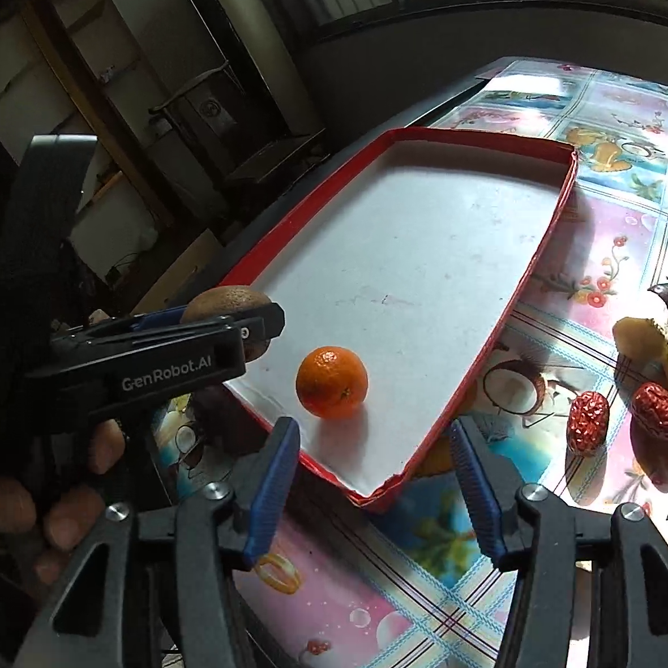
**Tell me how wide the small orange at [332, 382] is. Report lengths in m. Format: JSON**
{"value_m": 0.035}

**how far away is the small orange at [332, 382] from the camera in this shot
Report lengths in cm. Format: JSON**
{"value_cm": 15.7}

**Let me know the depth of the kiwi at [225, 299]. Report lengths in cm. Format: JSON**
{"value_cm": 16.4}

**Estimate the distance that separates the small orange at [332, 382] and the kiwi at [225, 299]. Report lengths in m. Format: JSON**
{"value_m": 0.069}

